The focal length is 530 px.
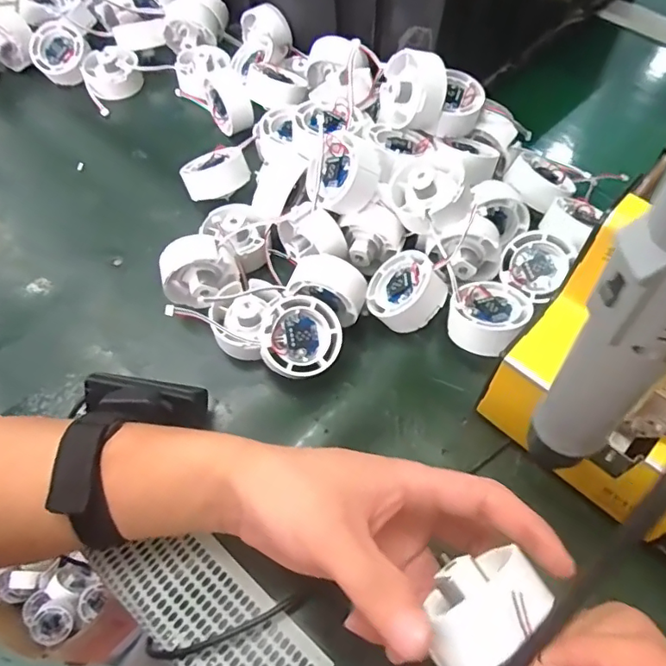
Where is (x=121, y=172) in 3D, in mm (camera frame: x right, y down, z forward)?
(-196, -149, 493)

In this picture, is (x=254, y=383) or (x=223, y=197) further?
(x=223, y=197)

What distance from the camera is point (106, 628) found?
754mm

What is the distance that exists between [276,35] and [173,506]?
1.515ft

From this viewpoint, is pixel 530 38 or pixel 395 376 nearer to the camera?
pixel 395 376

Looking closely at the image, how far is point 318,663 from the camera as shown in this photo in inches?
11.03

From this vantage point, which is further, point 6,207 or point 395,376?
point 6,207

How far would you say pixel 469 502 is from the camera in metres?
0.240

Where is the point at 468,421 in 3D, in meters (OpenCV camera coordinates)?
(0.090, 0.059, 0.356)

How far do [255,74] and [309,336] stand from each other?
271 millimetres

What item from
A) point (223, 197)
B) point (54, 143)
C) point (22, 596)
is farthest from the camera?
point (22, 596)

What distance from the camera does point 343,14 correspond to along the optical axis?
477mm

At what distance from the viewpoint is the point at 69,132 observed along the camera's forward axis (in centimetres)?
52.0

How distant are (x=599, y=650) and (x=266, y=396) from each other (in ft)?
0.782

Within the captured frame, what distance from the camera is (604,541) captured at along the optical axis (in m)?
0.313

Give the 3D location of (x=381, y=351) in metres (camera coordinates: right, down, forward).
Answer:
(0.035, 0.013, 0.384)

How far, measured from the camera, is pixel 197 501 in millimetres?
265

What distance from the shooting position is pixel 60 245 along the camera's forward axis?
448 millimetres

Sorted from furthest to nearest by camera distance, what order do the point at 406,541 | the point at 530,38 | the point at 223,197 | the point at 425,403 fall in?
the point at 530,38
the point at 223,197
the point at 425,403
the point at 406,541

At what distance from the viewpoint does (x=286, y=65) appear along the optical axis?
1.719 feet

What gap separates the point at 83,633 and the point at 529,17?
0.934 meters

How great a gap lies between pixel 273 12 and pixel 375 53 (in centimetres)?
14.4

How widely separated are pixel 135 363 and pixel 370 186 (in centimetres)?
21.3
